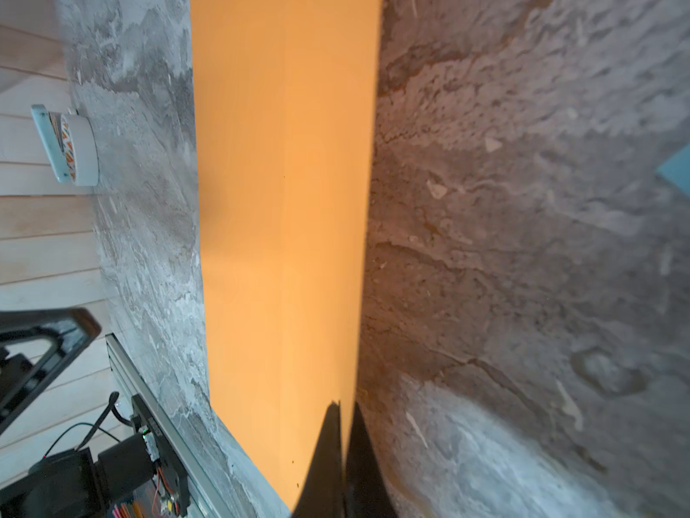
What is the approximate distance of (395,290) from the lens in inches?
4.45

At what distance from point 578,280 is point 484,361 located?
0.119ft

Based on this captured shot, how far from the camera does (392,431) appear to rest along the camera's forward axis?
12.7 centimetres

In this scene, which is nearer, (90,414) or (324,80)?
(324,80)

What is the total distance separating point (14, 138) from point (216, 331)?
54.4cm

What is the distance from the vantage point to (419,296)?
0.350 feet

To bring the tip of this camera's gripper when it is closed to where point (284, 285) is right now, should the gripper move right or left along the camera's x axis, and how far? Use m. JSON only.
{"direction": "left", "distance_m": 0.032}

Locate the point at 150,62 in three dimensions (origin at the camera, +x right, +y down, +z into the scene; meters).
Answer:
(-0.156, -0.147, 0.230)

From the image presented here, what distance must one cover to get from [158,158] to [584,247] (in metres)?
0.294

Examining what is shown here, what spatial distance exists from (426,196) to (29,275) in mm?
710

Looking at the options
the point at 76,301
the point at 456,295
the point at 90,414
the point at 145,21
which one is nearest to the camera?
the point at 456,295

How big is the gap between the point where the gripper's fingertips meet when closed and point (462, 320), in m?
0.049

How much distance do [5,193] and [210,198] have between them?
536mm

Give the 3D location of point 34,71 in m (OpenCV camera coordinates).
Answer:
(-0.502, -0.284, 0.464)

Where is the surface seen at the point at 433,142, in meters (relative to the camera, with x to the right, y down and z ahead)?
(0.028, -0.035, 0.093)

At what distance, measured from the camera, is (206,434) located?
287mm

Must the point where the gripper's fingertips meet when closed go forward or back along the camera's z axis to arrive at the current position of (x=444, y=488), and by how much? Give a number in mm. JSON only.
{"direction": "forward", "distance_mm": 18}

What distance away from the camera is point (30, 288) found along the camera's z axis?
1.677 ft

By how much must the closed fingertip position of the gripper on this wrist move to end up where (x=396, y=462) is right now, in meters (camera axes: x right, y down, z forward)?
(0.022, 0.034, 0.033)

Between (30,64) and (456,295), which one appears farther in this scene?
(30,64)

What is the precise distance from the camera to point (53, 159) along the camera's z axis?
1.430 feet

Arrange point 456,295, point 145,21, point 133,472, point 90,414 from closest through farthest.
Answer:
point 456,295 < point 145,21 < point 133,472 < point 90,414

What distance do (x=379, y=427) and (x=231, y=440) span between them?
0.575 ft

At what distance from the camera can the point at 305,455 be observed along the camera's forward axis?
16.8cm

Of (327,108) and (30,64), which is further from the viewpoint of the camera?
(30,64)

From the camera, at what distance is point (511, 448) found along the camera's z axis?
94mm

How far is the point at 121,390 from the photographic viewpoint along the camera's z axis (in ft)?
1.861
